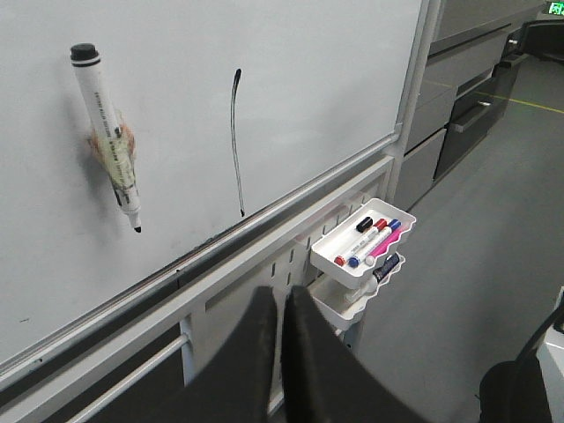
Q: what's the real distance the spot at (39, 144) to the spot at (144, 310)
A: 19.7cm.
Q: Need depth of the spot at (500, 311) from the camera.
A: 155.6cm.
Q: Camera-to-spot at (345, 258) range?
A: 64.1cm.
Q: Does the spot at (144, 310) appear closer to the camera than the spot at (370, 18) in this picture?
A: Yes.
Q: How far away does the spot at (39, 144) sit from the point where this was shot?
A: 25.6cm.
Q: Could you estimate how far the spot at (303, 231) is from the camera?
A: 59.6cm.
Q: Taking depth into account, what's the distance between the spot at (345, 258) and the spot at (551, 234)?
A: 174.8cm.
Q: what depth is the spot at (551, 234) at
A: 198.1cm.
